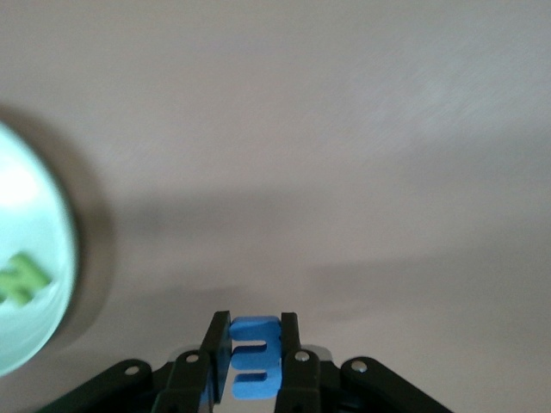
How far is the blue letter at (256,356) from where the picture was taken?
14.2 cm
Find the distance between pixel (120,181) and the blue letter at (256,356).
16.4 cm
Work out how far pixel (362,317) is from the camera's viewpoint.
23.9 cm
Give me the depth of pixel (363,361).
10.9 cm
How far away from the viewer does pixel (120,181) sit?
23.8 cm
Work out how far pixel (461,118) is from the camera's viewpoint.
21.4 cm
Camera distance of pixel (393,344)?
24.0 cm
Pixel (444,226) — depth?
22.5 cm
